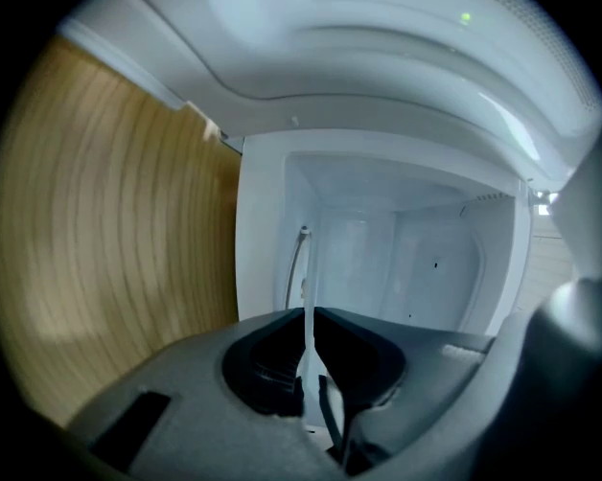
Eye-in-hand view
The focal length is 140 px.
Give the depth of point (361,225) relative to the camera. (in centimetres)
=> About 20 cm.
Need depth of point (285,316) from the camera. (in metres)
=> It's about 0.09 m away.
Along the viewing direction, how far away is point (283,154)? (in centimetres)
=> About 7 cm from the camera.
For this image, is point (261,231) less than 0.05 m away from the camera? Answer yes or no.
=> no
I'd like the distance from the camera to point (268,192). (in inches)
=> It's about 3 in away.
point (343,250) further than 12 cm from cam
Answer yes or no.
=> yes
